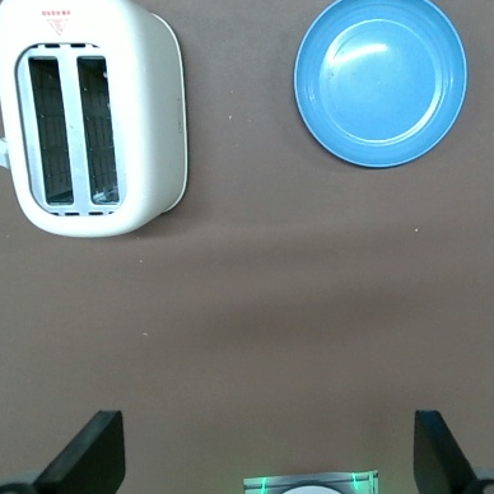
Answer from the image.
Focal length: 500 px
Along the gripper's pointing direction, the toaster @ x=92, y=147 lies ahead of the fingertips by 30.8 centimetres.
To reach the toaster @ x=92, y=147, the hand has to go left.
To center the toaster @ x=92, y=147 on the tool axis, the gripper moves 18.8 centimetres to the left and 11.8 centimetres up.
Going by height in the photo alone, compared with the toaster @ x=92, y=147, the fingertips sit lower.
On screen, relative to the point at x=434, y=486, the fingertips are higher.
